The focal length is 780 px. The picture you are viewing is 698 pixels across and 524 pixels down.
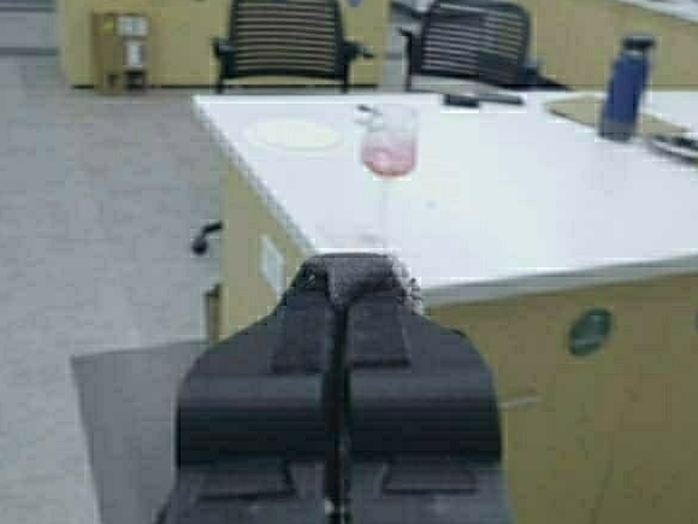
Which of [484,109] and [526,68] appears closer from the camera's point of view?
[484,109]

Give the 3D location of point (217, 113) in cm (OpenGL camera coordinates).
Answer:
(-27.6, 31.0, -162.2)

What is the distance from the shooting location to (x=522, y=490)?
1.40 m

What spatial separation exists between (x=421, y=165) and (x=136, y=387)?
1095 mm

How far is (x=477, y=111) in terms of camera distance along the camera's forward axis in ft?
6.03

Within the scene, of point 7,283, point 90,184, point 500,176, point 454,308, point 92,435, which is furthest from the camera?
point 90,184

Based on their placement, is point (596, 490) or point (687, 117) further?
point (687, 117)

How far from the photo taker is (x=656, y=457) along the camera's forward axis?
1.53 metres

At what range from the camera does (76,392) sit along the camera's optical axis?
2073mm

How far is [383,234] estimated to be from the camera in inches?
45.80

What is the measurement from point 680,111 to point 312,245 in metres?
1.38

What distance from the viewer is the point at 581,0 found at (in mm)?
5043

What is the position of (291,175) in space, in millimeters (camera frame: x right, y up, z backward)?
(-101, 152, -1354)

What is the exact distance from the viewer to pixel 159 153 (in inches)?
142.33

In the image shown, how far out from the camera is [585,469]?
1449mm

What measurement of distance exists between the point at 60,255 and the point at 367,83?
111.99 inches

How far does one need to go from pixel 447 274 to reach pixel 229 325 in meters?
0.76

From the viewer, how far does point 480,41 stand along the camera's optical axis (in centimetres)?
290.5

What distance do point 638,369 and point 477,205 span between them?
16.41 inches

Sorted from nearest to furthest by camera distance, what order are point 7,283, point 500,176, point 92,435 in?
point 500,176 < point 92,435 < point 7,283

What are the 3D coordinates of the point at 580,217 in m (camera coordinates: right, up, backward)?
(0.397, 0.076, -1.316)

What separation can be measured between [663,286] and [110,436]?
4.443 feet
